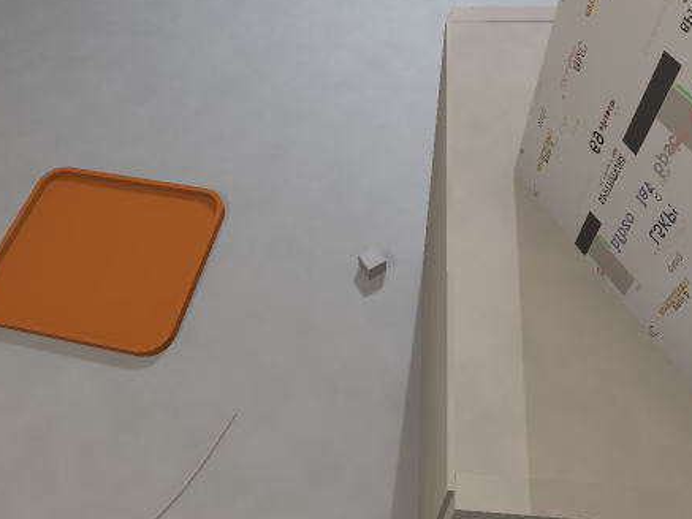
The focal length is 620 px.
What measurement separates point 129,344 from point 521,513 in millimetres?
580

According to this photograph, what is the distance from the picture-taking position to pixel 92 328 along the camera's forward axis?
0.773 metres

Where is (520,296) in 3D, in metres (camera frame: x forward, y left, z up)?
(0.357, -0.099, -0.021)

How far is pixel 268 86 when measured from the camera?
0.989 metres

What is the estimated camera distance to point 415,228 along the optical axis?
0.829 meters

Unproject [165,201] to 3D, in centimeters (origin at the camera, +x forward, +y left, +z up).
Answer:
(87.3, 25.4, 8.1)

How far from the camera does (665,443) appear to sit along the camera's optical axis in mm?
309

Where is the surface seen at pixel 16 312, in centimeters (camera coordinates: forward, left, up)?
(79.1, 42.2, -6.8)

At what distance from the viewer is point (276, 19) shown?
1074mm

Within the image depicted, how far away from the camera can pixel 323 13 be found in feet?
3.529

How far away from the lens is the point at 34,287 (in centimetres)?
81.0

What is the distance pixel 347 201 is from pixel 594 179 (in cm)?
54.6

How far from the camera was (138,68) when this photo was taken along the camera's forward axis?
102.9 centimetres

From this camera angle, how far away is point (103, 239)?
844mm
